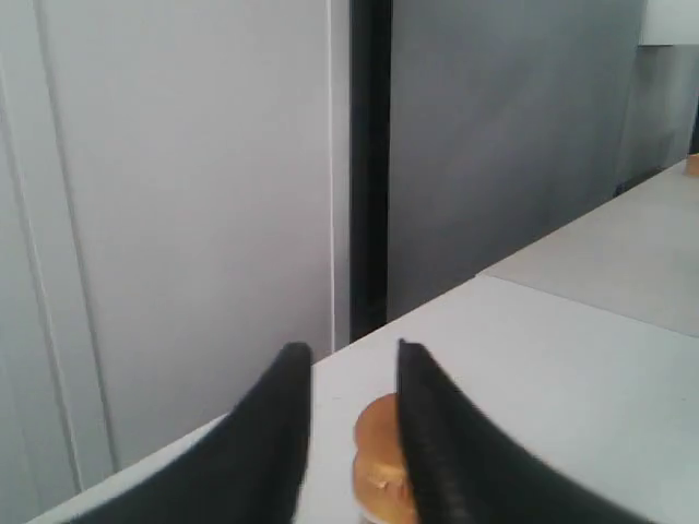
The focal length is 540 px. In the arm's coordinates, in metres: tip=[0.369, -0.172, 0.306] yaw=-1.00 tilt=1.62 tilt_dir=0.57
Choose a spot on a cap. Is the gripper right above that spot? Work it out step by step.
Cap: pixel (377, 464)
Where the gripper would land: below the picture
Gap right in the picture ≈ 0.006 m
Gap up in the picture ≈ 0.056 m
Picture right, in the arm's axes = (cos(yaw), sin(yaw)) = (cos(-1.00), sin(-1.00)) = (0.540, -0.841)
Picture up, in the arm's axes = (-sin(yaw), cos(yaw)) = (0.841, 0.540)
Move = gap right · picture right + gap up · picture up = 0.006 · (0.540, -0.841) + 0.056 · (0.841, 0.540) = (0.050, 0.025) m
New position = tip + move = (0.369, -0.172) + (0.050, 0.025) = (0.419, -0.147) m
Length of the move = √(0.050² + 0.025²) = 0.056 m
Lined up (within 0.02 m)? 0.056 ≥ 0.02, so no
